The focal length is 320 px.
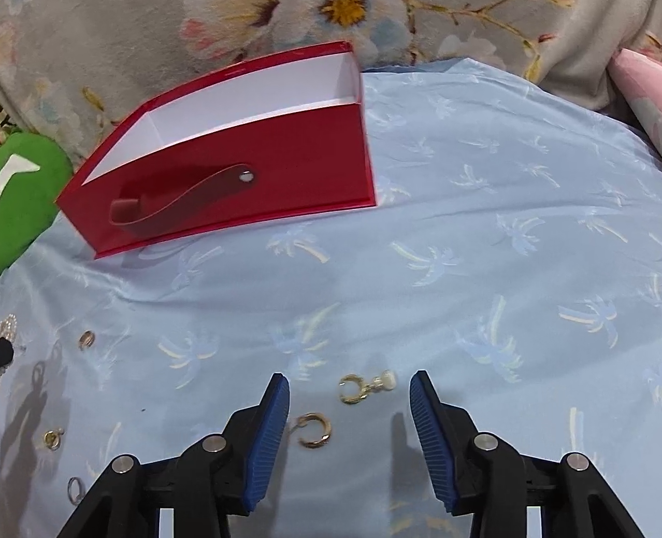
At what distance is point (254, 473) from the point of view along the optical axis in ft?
0.218

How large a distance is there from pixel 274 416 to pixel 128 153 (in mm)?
442

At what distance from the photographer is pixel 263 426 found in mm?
84

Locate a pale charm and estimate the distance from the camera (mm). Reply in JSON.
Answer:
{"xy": [362, 387], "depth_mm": 153}

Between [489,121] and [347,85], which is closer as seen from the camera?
[489,121]

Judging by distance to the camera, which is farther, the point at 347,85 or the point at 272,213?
the point at 347,85

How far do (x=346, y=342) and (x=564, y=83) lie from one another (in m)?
0.589

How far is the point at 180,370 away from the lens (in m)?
0.178

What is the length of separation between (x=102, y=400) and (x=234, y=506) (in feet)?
0.591

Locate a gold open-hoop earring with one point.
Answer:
(315, 430)

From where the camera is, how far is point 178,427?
0.492ft

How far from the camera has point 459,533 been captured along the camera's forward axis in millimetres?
93

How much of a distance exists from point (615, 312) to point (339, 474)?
0.201 metres

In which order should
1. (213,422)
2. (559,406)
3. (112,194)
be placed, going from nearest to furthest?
(559,406), (213,422), (112,194)

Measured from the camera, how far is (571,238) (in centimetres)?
20.4

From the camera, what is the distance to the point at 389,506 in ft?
0.356

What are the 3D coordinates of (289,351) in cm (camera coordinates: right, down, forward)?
(-2.3, 4.6, 17.6)

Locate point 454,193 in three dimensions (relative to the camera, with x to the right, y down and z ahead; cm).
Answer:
(10.6, -6.8, 26.2)

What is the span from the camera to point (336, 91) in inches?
16.00
